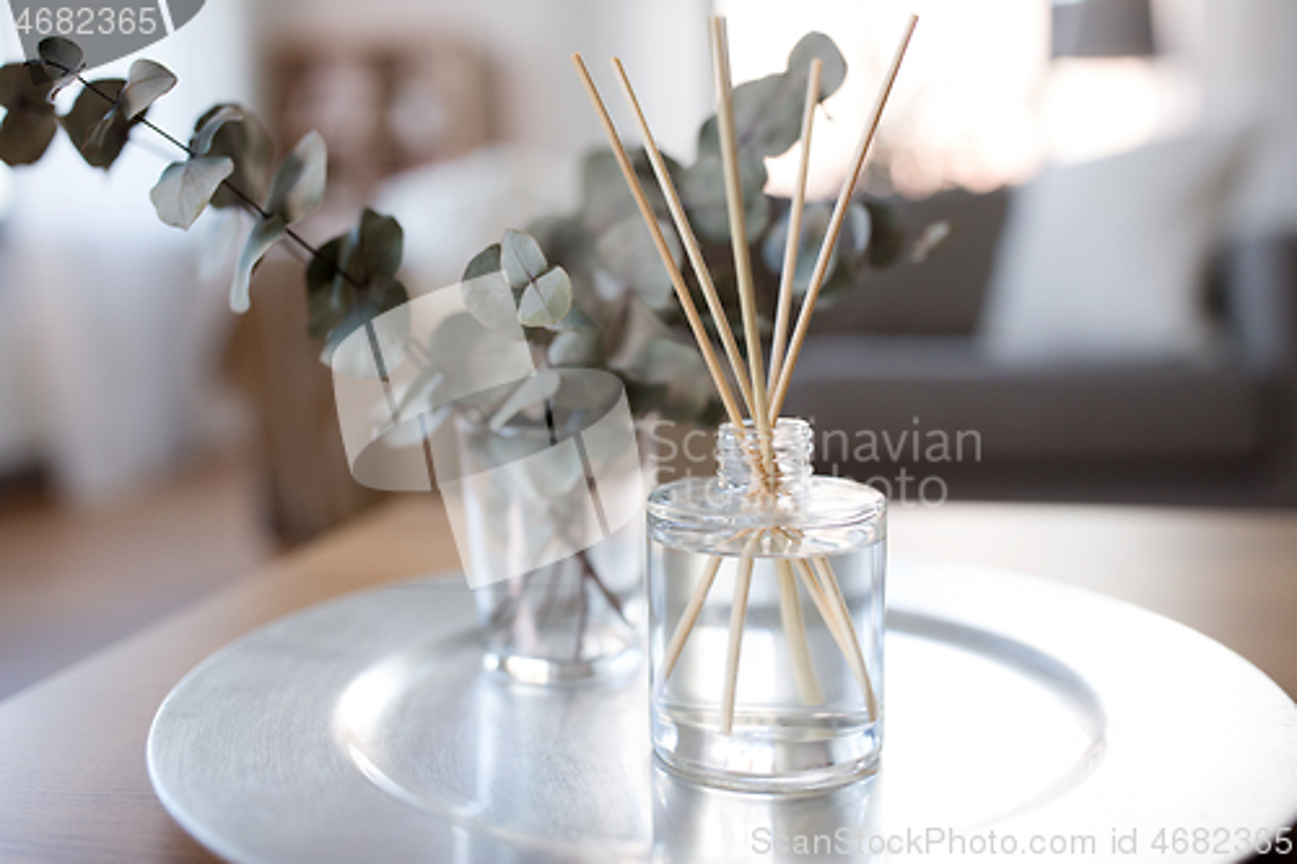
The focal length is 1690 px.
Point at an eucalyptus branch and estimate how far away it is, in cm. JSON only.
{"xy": [224, 182], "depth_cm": 55.2}
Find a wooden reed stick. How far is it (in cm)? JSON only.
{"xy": [737, 232], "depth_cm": 48.5}
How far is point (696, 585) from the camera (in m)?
0.510
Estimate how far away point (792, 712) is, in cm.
50.2
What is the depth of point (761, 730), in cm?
50.0
